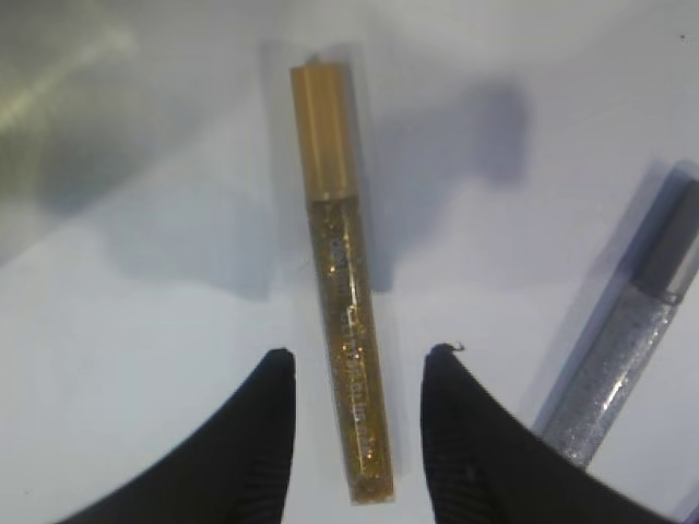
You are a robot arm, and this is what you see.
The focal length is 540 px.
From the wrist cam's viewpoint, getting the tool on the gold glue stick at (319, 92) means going up.
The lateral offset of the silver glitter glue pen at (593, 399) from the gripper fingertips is seven centimetres to the right.
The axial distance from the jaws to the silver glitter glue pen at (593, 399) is four centimetres.
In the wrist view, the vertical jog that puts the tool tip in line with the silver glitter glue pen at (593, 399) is three centimetres down.
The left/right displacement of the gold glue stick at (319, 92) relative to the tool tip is one centimetre to the left.
